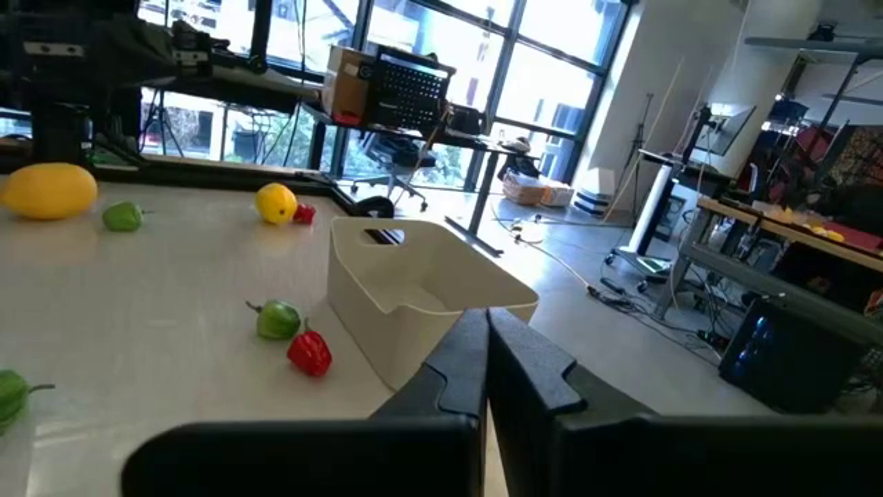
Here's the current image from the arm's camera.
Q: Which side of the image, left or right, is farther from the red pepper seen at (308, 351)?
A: Right.
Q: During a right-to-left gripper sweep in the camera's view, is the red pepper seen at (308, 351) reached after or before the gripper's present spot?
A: After.
